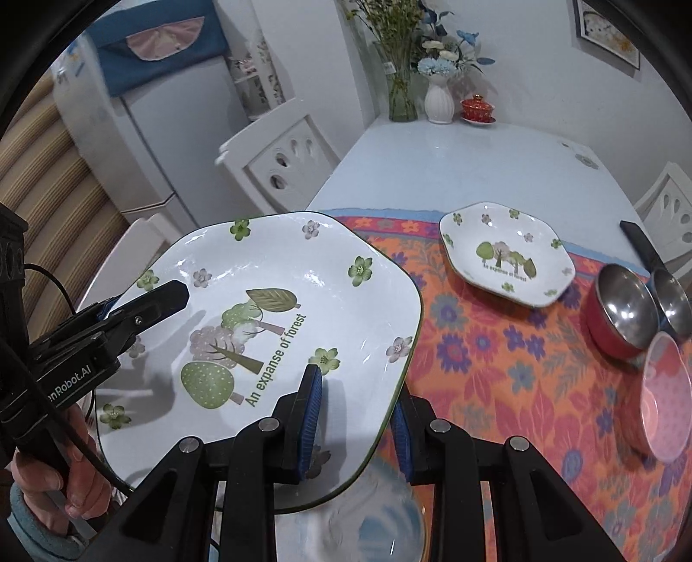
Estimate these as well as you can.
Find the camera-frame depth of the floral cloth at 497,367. 24.2 centimetres
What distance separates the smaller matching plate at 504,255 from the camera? 31.1 centimetres
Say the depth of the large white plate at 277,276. 17.6 centimetres
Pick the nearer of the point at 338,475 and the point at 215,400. the point at 338,475
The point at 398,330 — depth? 12.6 centimetres
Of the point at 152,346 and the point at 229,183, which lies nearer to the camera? the point at 152,346
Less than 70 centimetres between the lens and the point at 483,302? yes
